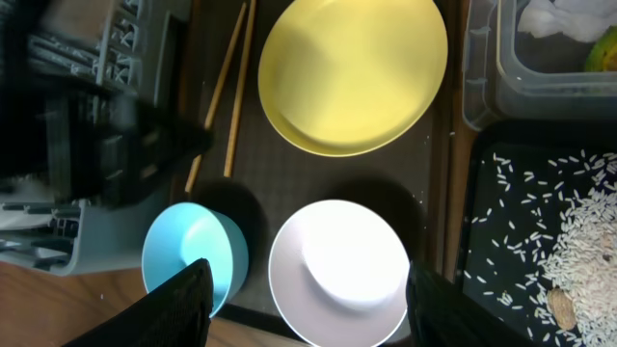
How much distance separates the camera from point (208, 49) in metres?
0.393

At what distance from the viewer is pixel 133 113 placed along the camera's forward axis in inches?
7.05

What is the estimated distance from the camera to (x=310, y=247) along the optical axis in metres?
0.302

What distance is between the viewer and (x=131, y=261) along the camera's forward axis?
0.358 meters

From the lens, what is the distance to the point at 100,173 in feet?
0.596

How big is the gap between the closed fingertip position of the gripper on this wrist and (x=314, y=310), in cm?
20.8

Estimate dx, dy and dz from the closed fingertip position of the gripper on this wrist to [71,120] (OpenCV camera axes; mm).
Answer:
(-125, -62, 72)

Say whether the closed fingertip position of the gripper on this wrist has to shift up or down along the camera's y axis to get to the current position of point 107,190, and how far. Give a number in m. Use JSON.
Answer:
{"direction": "up", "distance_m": 0.024}

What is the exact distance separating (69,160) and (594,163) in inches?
13.71

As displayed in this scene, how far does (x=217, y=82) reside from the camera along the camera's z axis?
0.379 metres

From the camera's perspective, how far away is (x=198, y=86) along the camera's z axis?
0.393 metres

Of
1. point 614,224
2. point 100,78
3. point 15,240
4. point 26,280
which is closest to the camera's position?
point 614,224

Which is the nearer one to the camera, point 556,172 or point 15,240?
point 556,172

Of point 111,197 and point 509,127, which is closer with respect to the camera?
point 111,197

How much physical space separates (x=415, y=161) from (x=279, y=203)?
142 mm

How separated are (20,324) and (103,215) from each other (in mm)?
338

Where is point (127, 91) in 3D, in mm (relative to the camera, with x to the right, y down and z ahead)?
(-198, -90, 346)

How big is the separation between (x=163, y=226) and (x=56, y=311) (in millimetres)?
280

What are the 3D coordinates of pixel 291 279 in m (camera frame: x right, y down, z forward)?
(-0.013, 0.098, 0.288)

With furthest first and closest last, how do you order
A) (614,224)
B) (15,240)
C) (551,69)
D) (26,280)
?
(26,280), (15,240), (551,69), (614,224)

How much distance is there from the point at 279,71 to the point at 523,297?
0.990 feet

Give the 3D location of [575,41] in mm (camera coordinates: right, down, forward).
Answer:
(203, -98, 234)

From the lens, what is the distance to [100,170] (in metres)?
0.181

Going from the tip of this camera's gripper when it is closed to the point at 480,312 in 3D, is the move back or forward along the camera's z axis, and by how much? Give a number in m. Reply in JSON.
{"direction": "back", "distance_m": 0.030}

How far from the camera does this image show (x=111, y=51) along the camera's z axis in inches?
13.07

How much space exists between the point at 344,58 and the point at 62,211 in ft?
1.449
